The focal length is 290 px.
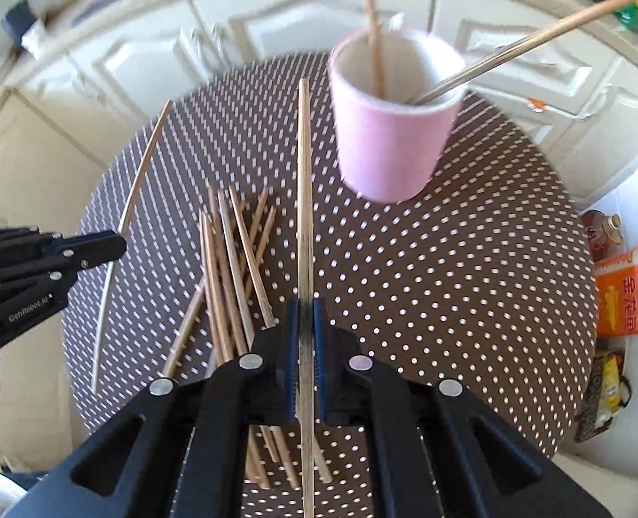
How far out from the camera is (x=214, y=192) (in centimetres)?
23.1

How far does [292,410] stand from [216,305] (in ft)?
0.45

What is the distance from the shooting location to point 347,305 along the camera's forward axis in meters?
0.20

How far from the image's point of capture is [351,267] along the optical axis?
0.668 feet

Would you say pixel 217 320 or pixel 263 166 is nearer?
pixel 217 320

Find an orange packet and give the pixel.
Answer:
(628,292)

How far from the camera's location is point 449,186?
207 millimetres

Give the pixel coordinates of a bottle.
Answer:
(602,228)

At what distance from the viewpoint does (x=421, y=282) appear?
0.640ft

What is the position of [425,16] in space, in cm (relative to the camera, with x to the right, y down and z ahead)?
(17.2, -36.6, 30.7)

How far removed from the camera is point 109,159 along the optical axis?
88.7cm

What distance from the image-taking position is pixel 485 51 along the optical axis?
33.8 centimetres

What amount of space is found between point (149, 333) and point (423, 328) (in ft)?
0.71

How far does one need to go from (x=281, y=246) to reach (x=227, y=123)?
13.8 cm

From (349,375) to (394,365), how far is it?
0.389ft

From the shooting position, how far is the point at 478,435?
0.183 feet

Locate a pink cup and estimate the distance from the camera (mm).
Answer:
(391, 118), 130 mm

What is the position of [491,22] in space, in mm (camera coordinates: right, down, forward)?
(280, -359, 275)

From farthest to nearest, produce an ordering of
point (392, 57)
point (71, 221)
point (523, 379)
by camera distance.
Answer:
point (71, 221), point (523, 379), point (392, 57)

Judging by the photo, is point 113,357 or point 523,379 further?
point 113,357
